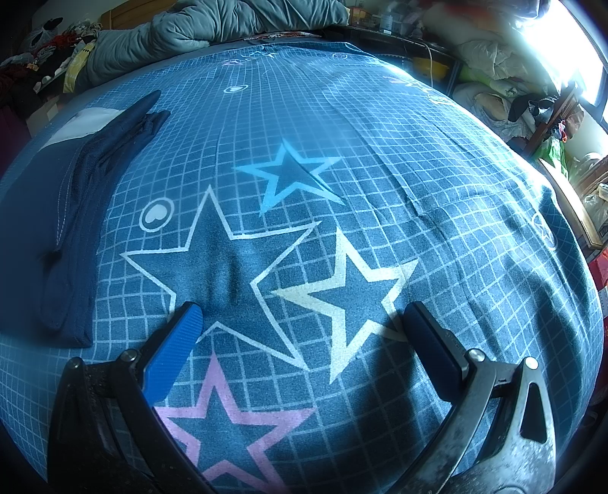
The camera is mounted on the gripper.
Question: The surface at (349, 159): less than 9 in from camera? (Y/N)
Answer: Y

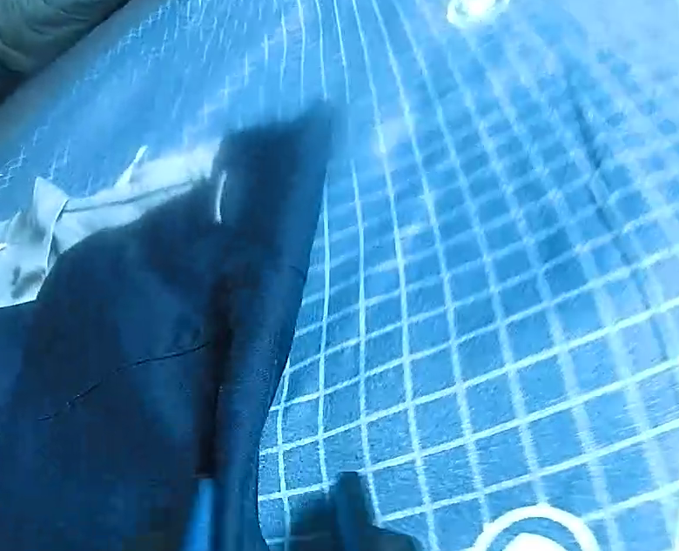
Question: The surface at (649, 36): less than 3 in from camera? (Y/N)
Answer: N

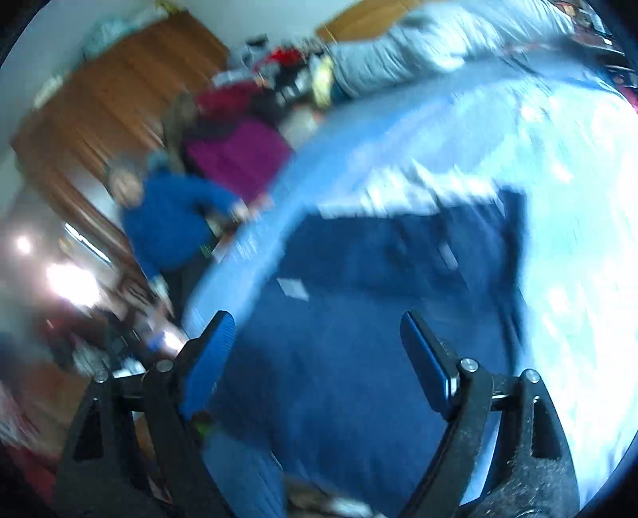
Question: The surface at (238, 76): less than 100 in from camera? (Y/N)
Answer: Y

